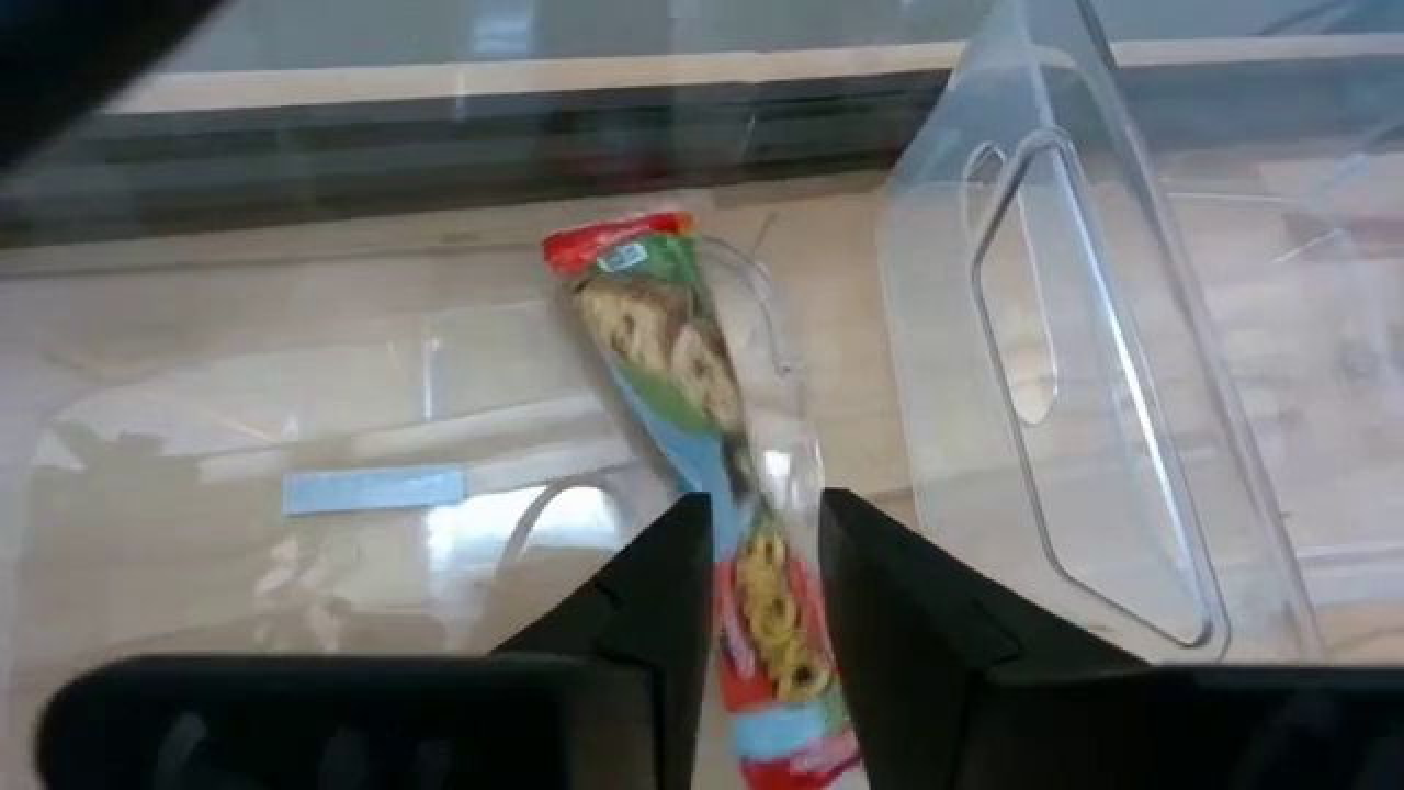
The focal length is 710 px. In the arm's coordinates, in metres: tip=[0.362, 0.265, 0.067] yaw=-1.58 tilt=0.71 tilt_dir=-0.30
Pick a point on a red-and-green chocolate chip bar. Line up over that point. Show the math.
Red-and-green chocolate chip bar: at (703, 418)
Spot straight below the gripper: (683, 568)
Offset right in the picture: about -0.001 m
Offset up in the picture: about 0.029 m
Picture right, in the arm's axes = (cos(yaw), sin(yaw)) = (cos(-1.58), sin(-1.58)) = (-0.009, -1.000)
Picture up, in the arm's axes = (-sin(yaw), cos(yaw)) = (1.000, -0.009)
Move = offset right * picture right + offset up * picture up = -0.001 * (-0.009, -1.000) + 0.029 * (1.000, -0.009) = (0.029, 0.001) m
Target = tip + move = (0.362, 0.265) + (0.029, 0.001) = (0.391, 0.266) m
Distance to move = sqrt(0.029^2 + 0.001^2) = 0.029 m
Lined up to begin with (within 0.02 m)? 0.029 >= 0.02, so no
